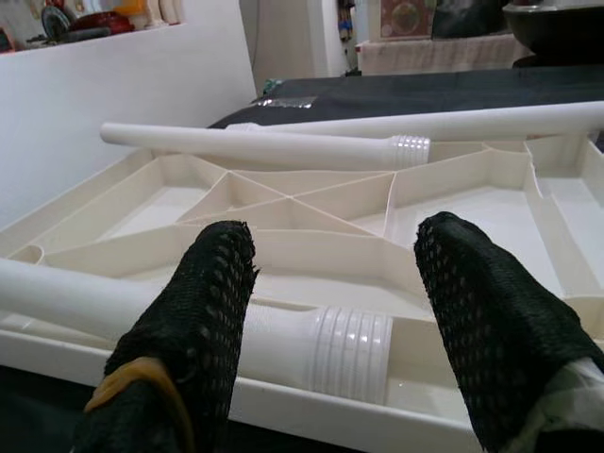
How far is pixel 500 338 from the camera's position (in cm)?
6.2

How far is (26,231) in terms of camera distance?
30.9 cm

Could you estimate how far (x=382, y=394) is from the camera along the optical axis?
14.1 cm

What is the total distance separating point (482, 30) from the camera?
3.151ft

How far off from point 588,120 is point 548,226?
5.26 inches

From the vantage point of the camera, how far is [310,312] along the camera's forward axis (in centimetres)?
16.5

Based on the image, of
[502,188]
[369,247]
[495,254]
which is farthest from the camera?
[502,188]

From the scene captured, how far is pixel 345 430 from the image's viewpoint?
145 mm

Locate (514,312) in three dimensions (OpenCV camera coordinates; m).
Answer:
(0.034, 0.014, 0.060)

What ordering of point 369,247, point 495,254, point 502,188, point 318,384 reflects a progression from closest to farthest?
point 495,254 < point 318,384 < point 369,247 < point 502,188

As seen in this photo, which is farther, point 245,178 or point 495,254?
point 245,178

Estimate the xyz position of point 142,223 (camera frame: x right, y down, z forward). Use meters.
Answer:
(-0.145, 0.000, 0.350)

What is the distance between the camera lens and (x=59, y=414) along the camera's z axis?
0.184 m

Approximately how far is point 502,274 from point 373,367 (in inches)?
3.47

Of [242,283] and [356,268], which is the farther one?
[356,268]

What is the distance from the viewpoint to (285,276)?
0.251 meters

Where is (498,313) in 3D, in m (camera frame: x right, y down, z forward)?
(0.032, 0.015, 0.063)

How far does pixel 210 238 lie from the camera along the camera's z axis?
0.286ft

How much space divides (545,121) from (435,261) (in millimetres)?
308

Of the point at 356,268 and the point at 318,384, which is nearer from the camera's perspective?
the point at 318,384

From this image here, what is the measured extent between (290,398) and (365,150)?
24.3cm

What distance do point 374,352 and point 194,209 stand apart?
7.82 inches

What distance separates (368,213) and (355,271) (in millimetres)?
82
